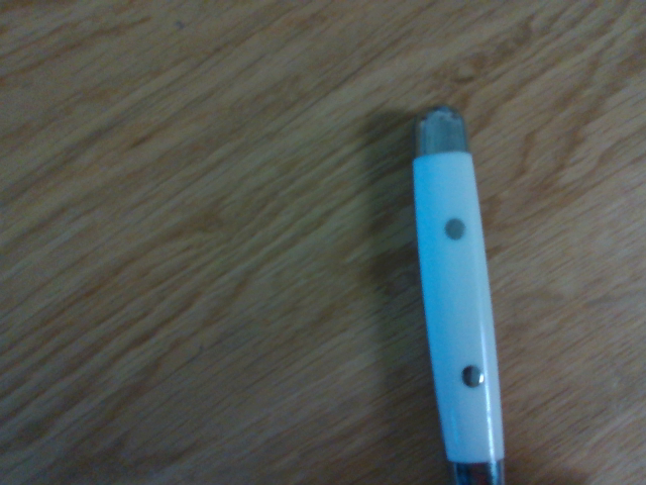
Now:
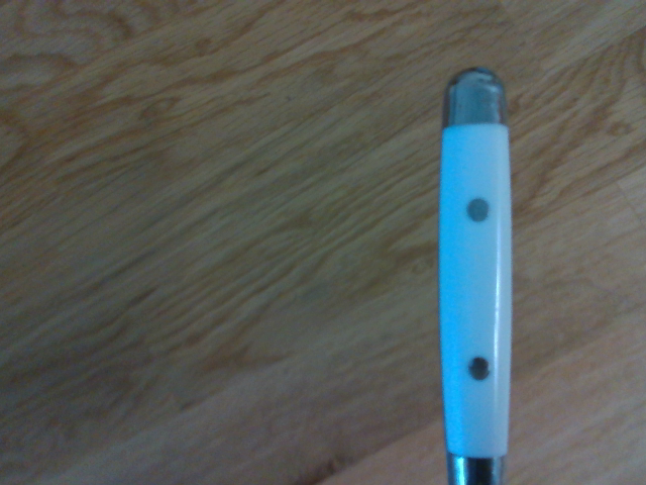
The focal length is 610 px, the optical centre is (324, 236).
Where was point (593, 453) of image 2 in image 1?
out of view
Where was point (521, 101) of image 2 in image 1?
[534, 25]
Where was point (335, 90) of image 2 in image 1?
[251, 12]
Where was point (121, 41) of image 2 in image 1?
out of view
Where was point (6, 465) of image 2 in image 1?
out of view
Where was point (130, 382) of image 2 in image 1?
out of view
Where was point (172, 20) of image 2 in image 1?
out of view
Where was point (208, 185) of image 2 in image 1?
[47, 168]
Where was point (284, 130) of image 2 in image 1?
[171, 76]
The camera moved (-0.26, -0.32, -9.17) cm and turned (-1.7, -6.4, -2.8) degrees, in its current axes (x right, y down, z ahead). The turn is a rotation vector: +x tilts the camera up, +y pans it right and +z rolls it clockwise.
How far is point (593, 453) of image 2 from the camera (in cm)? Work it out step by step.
In image 1: out of view, so can't triangulate
Depth by eye ~ 24.2 cm
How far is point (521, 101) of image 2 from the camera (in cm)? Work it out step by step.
In image 1: (534, 25)
Lens distortion: small
Corrected for the turn = (534, 25) rotated by (1.7, 6.4, 2.8) degrees = (628, 7)
Shift in x = 628 - 521 = 107 px
Pixels from centre = 628 - 324 = 304 px
Depth = (focal length * move right - pixels from centre * move ahead) / shift = (610 * (-0.26) - 304 * (-9.17)) / 107 = (-158.6 - (-2787.68)) / 107 = 2629.08 / 107 = 24.6 cm
